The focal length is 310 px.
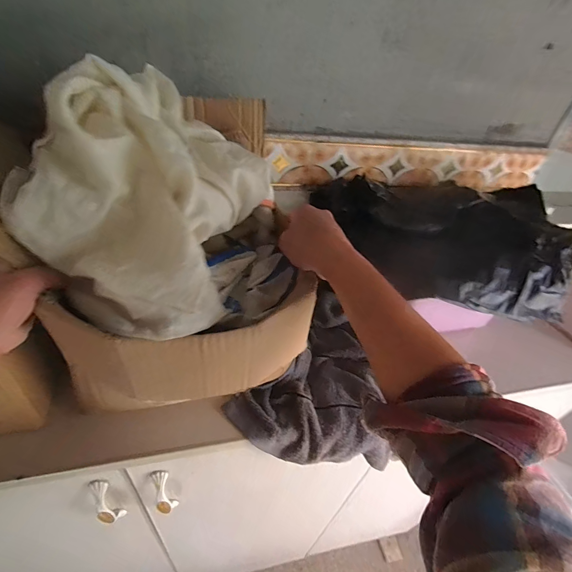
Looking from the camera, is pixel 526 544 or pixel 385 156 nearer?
pixel 526 544

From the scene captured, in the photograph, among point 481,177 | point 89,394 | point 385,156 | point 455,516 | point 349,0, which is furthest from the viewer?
point 481,177

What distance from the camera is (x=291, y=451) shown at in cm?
40.8

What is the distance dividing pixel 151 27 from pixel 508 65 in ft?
1.86

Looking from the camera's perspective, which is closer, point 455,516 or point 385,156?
point 455,516

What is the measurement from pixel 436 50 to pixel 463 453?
582mm

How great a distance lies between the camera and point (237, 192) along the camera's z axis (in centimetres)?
32.5

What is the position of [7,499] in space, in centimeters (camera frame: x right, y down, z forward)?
(-61.7, 47.2, 64.5)

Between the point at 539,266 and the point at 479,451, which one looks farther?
the point at 539,266

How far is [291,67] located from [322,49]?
5.1cm

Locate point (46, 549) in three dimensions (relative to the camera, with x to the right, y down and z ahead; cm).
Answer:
(-62.3, 68.3, 75.8)

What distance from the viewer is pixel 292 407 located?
420 millimetres

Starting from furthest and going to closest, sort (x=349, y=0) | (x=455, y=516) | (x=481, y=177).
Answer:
(x=481, y=177) → (x=349, y=0) → (x=455, y=516)

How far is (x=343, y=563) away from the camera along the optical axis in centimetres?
106.6

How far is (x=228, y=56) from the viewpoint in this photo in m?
0.45

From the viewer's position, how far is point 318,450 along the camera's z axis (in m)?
0.41

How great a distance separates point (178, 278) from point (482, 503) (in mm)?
247

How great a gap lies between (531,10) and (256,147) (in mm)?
480

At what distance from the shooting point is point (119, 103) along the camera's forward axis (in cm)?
27.5

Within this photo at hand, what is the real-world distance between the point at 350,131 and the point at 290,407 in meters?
0.46

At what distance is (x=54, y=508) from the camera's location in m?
0.74

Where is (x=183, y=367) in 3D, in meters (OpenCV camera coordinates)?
(-0.090, 0.072, 0.266)

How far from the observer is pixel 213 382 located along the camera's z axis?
0.969 feet
